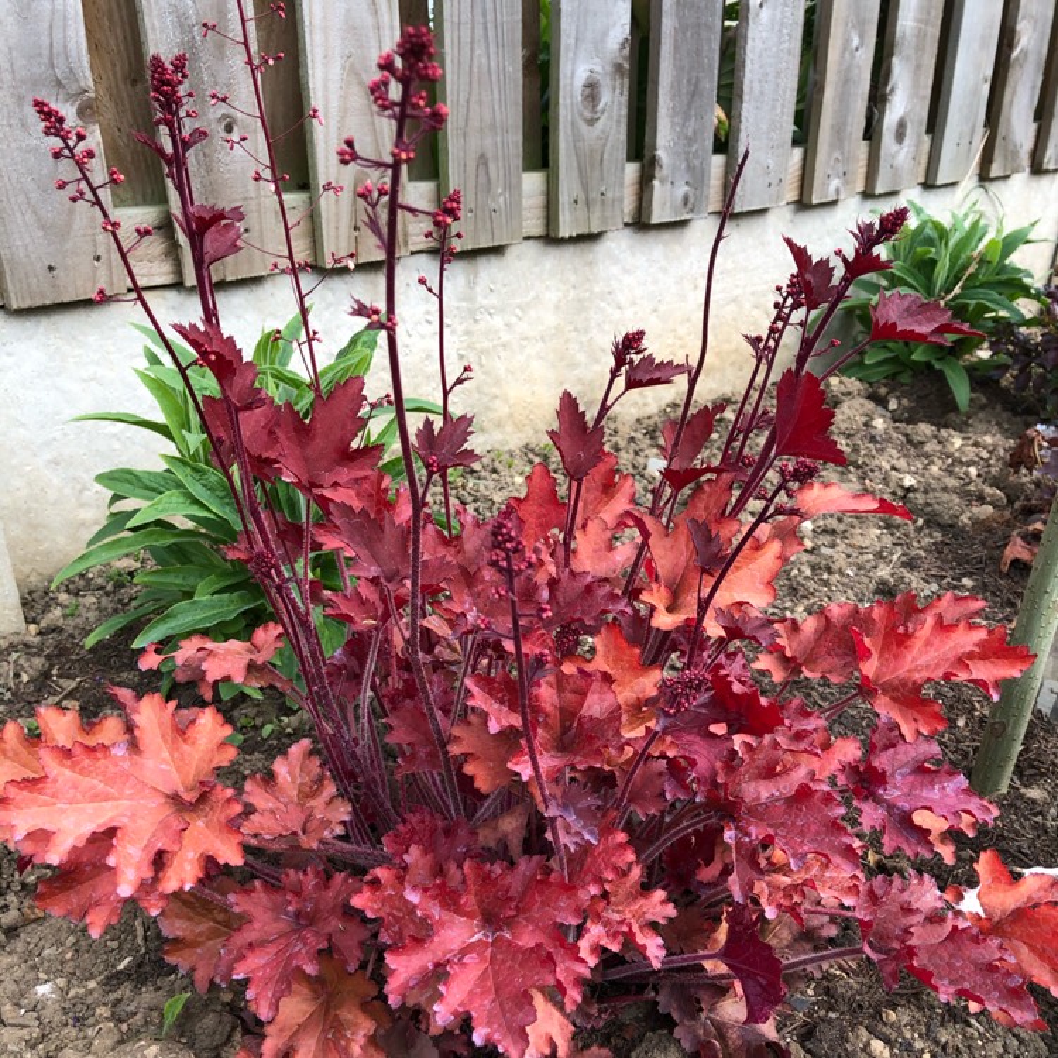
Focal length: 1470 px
Operator: The dark red leaf seen at 914,320 from the green leaf seen at 119,550, distance? Round it. Say it as you would aloud.
Robot: Twenty-five inches.
Operator: Which one's further back, the dark red leaf seen at 914,320 or the clump of foliage seen at 205,498?
Robot: The clump of foliage.
Operator: Next: overall length of the red heuchera leaf seen at 897,652. Round it. Say it as you would aloud.
Robot: Six inches.
Operator: Before I do anything, I need to know how wide the clump of foliage seen at 205,498 is. Round it. Say it as you would aloud.
Robot: Eleven inches.
